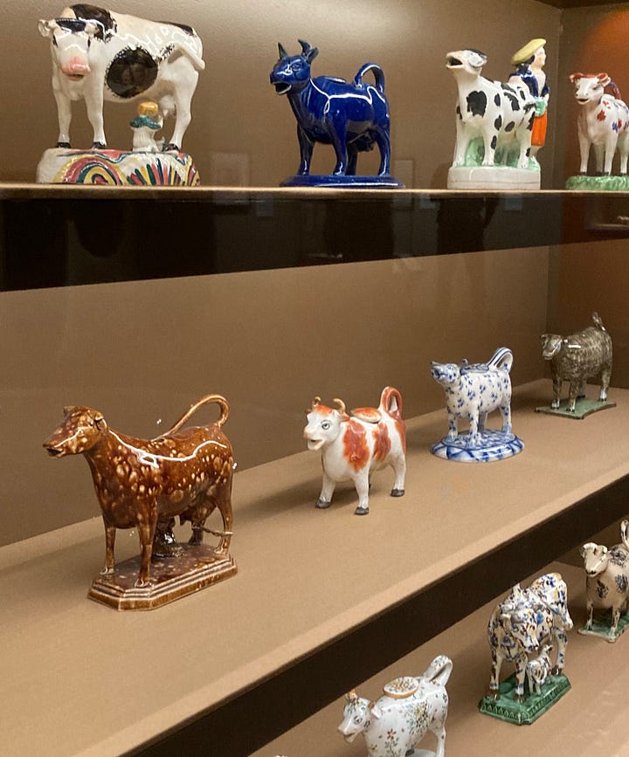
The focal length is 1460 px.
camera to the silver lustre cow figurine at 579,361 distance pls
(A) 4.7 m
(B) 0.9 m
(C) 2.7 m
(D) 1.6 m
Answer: (D) 1.6 m
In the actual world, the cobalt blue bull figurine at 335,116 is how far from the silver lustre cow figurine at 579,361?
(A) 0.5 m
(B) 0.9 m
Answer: (A) 0.5 m
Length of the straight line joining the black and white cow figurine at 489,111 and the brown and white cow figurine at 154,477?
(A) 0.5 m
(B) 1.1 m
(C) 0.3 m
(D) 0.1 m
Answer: (A) 0.5 m
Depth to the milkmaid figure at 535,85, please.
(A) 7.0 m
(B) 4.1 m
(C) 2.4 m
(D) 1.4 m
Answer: (D) 1.4 m
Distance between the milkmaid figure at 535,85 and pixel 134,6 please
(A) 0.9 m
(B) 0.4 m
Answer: (B) 0.4 m
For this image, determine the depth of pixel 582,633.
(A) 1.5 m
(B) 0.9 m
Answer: (A) 1.5 m
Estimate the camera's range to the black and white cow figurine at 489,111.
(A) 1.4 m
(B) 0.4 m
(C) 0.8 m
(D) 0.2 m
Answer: (A) 1.4 m
